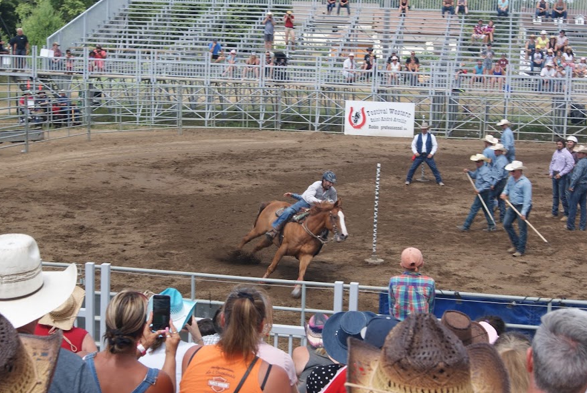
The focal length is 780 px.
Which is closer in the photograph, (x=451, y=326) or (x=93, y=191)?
(x=451, y=326)

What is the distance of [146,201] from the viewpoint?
54.6 ft

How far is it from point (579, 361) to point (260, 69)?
87.5ft

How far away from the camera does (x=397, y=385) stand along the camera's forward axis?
93.6 inches

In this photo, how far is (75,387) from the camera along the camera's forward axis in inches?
110

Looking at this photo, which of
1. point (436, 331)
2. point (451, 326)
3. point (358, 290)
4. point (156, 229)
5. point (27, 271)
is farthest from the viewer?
point (156, 229)

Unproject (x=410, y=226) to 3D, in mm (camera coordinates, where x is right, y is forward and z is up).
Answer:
(2310, 15362, -594)

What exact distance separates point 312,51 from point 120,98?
34.1ft

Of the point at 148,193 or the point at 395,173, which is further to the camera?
the point at 395,173

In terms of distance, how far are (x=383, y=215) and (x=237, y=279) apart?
897 cm

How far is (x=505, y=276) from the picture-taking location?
1236 cm

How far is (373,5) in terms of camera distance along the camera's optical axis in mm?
38465

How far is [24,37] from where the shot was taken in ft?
102

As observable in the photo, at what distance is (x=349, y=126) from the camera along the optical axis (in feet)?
88.7

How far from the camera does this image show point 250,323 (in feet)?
12.4

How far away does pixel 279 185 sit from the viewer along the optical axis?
728 inches

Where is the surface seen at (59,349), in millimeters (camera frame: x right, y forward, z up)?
(-783, 2601, -511)

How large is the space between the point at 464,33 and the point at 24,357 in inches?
1409

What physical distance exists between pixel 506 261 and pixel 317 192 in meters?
3.75

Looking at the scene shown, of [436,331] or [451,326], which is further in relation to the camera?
[451,326]

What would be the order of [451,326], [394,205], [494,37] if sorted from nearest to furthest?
[451,326], [394,205], [494,37]

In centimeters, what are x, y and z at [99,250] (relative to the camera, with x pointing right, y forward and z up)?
(-323, 1291, -90)

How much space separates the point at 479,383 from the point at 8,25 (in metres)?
55.4
